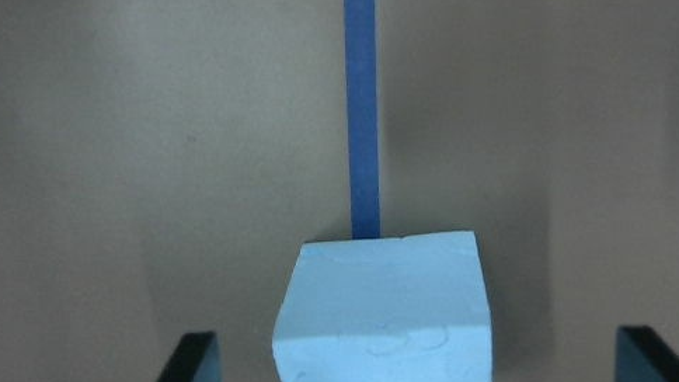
- Work out how far left or right the pale blue block at column 382, row 346 is from the claw. Report lengths in metres.
- left 0.007 m
